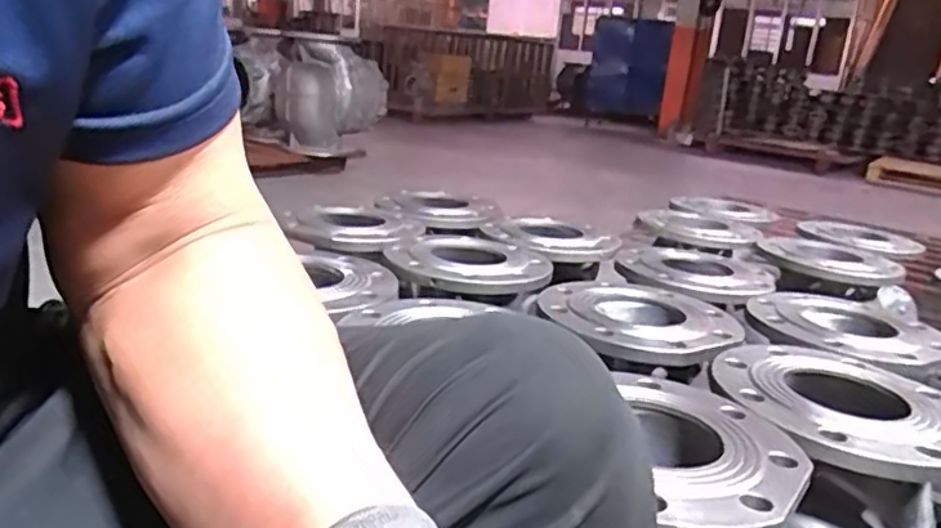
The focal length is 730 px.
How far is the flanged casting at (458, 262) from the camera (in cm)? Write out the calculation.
Endpoints: (383, 254), (552, 276)
Real size: about 21.4 cm
Apparent size = sqrt((552 - 383)^2 + (276 - 254)^2) = 170 px
Distance = focal length * real size / apparent size = 730 * 21.4 / 170 = 91.9 cm
